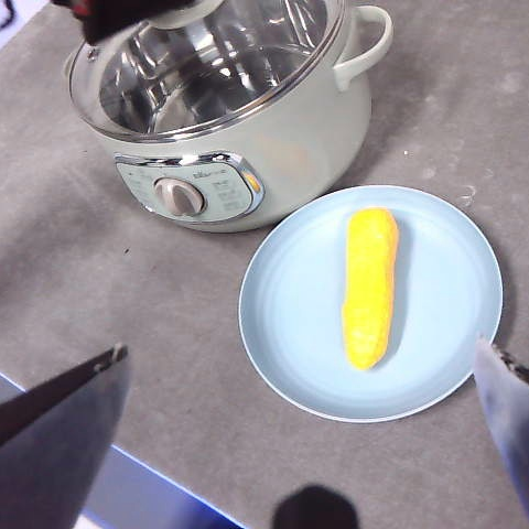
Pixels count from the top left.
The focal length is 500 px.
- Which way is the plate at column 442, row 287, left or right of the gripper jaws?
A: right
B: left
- A: right
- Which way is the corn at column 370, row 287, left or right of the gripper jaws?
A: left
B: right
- B: right
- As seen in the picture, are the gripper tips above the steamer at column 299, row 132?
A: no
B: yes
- A: no
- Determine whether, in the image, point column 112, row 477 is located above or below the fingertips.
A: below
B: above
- A: below
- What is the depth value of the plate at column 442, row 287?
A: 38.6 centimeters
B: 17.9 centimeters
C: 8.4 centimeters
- A: 38.6 centimeters
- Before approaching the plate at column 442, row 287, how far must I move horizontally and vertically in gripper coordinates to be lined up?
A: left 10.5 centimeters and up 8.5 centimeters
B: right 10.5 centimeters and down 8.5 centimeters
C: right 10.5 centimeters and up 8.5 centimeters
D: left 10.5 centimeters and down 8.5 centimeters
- B: right 10.5 centimeters and down 8.5 centimeters
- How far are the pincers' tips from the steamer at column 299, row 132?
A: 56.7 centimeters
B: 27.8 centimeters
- B: 27.8 centimeters
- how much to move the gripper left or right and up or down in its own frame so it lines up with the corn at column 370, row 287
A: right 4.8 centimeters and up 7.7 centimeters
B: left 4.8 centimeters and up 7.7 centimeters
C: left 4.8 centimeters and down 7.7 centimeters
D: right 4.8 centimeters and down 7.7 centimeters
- D: right 4.8 centimeters and down 7.7 centimeters
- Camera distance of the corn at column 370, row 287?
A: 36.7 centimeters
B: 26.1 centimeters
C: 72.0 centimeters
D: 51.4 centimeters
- A: 36.7 centimeters
